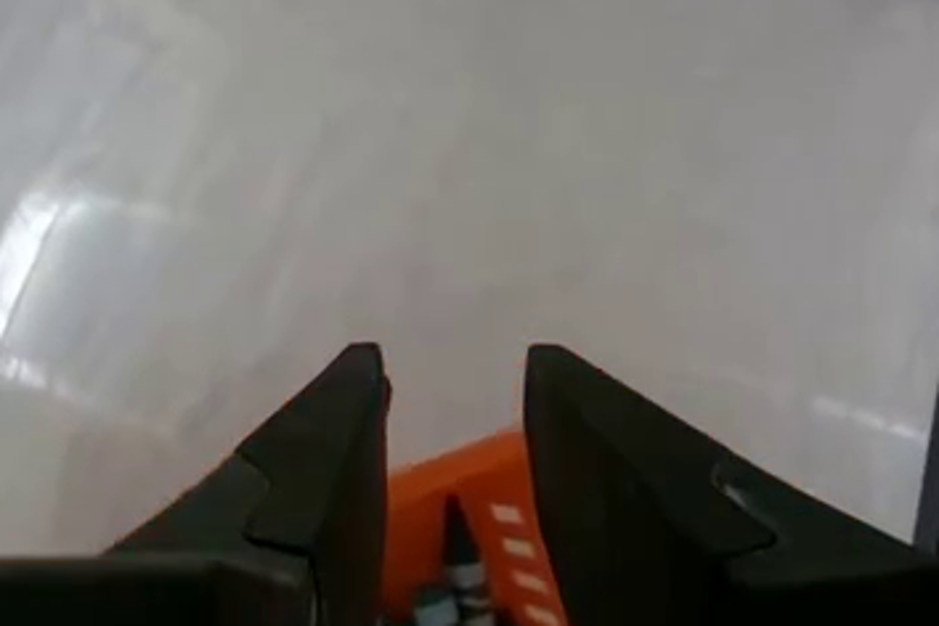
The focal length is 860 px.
State the distance between the gripper fingertips and the orange tray at column 478, row 513. (in m)
Answer:
Approx. 0.067 m.
